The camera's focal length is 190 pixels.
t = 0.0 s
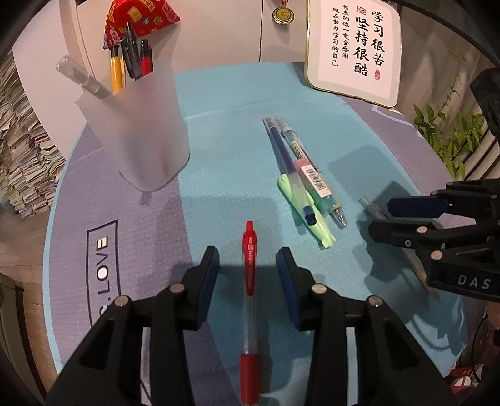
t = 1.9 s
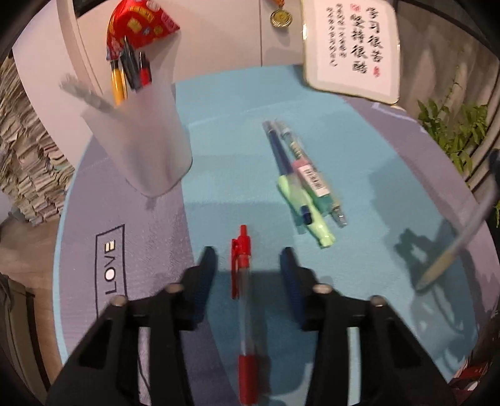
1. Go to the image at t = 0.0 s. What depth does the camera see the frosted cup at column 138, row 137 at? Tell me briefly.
Looks like 4.3 inches.
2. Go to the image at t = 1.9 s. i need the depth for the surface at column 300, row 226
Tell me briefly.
5.6 inches, roughly.
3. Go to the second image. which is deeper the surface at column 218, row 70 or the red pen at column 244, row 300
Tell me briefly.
Looks like the surface at column 218, row 70.
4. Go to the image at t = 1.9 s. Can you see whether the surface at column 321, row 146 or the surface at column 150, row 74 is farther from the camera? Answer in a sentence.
The surface at column 321, row 146 is farther.
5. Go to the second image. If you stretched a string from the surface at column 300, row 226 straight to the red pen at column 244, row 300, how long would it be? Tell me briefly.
Best guess: 2.7 inches.
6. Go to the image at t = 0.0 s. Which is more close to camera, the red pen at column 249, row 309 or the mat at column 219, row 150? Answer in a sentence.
The red pen is closer.
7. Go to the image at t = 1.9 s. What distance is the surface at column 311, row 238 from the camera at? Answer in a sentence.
I'd estimate 5.4 inches.
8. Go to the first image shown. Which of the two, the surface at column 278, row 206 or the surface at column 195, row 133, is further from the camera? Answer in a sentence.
The surface at column 195, row 133 is farther.
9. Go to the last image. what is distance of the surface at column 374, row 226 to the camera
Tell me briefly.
Approximately 5.5 inches.
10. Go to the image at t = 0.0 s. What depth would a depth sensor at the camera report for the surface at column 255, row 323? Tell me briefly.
4.1 inches.
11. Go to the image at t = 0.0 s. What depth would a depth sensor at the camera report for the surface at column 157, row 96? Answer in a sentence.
That's 4.0 inches.
